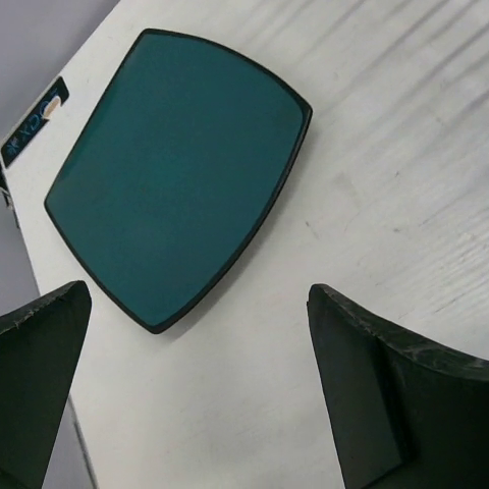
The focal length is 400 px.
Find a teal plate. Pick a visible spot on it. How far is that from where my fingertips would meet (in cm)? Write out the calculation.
Where the fingertips would meet: at (196, 293), depth ≈ 14.9 cm
Teal plate: at (176, 167), depth ≈ 27.9 cm
Ahead = object depth - fingertip depth = 27.9 - 14.9 = 13.0 cm
Right of the fingertips ≈ -1.9 cm
Down from the fingertips ≈ -7.3 cm
Total distance = √(ahead² + right² + down²) = √(13.0² + (-1.9)² + (-7.3)²) = 15.0 cm
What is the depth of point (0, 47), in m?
0.356
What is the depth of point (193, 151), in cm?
27.4
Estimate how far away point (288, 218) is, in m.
0.246
